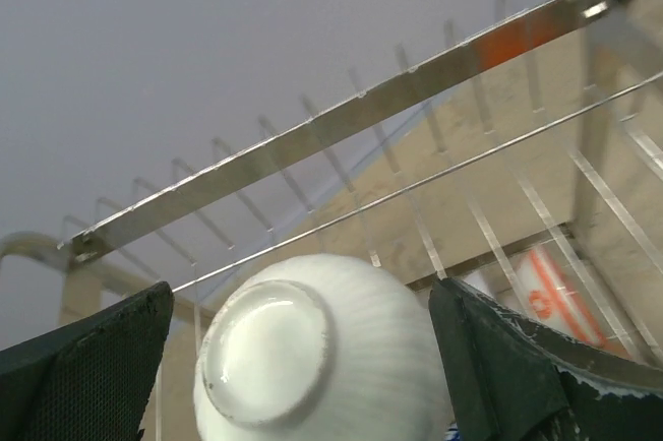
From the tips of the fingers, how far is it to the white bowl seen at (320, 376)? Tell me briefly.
From the fingertips, the distance to the white bowl seen at (320, 376) comes to 3.0 cm.
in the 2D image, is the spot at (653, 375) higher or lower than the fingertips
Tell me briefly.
In the 2D image, the spot at (653, 375) appears lower than the fingertips.
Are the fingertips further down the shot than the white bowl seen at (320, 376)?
No.
